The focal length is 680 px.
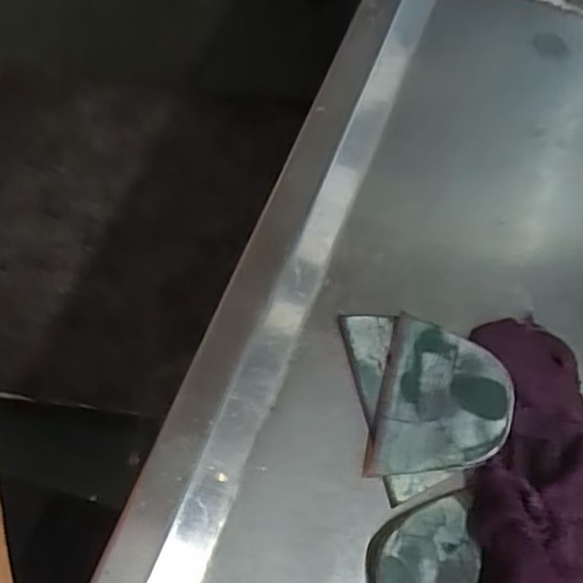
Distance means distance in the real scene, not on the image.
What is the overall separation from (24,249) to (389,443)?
2.943 feet

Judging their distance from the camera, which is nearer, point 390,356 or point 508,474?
point 508,474

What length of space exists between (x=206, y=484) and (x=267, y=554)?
4.3cm

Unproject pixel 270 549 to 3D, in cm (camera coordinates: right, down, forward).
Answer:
(-1.0, 11.9, 29.5)

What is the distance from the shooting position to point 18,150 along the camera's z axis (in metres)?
1.15

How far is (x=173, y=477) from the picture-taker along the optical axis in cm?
30.0

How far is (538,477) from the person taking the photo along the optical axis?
1.018 feet

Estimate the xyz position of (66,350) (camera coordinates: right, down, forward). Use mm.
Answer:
(-338, 93, 993)

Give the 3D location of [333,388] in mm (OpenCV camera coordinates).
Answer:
(21, 51, 342)

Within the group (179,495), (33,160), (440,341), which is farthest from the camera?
(33,160)

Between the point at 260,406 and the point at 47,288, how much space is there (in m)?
0.80

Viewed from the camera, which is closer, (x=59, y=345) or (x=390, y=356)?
(x=390, y=356)

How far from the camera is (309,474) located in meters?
0.32

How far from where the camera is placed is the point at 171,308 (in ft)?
3.35

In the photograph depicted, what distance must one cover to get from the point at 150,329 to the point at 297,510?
741mm

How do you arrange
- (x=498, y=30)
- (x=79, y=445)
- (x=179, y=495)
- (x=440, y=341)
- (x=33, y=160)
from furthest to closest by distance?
(x=33, y=160) → (x=79, y=445) → (x=498, y=30) → (x=440, y=341) → (x=179, y=495)

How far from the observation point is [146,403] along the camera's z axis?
939mm

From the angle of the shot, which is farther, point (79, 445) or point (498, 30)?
point (79, 445)

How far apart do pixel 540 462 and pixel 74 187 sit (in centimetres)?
96.3

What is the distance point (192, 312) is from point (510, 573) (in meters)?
0.78

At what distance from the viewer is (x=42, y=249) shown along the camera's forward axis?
3.493 feet

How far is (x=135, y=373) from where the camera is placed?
0.98 m

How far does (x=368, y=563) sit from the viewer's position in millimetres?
293
